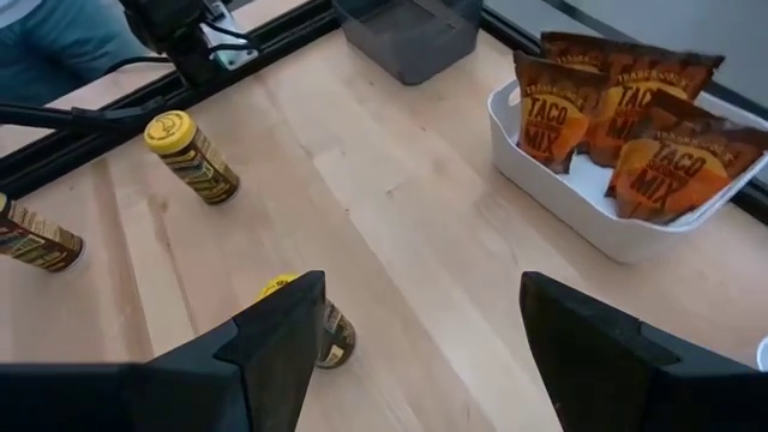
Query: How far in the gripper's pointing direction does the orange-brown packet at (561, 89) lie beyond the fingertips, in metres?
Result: Roughly 0.240 m.
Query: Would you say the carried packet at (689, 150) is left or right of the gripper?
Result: Easy: right.
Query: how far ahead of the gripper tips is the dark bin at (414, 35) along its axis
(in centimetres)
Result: 38.9 cm in the pointing direction.
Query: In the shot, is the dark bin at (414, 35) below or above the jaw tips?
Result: The dark bin at (414, 35) appears above the jaw tips in the shot.
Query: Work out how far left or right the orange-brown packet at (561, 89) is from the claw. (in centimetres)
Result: Just about 13.4 cm to the right.
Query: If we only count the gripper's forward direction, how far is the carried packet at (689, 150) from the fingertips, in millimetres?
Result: It's 189 mm.
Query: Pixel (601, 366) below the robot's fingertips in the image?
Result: Yes.
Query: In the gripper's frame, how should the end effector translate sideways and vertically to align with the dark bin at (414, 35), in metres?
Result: The gripper should go 0.021 m to the right and 0.095 m up.
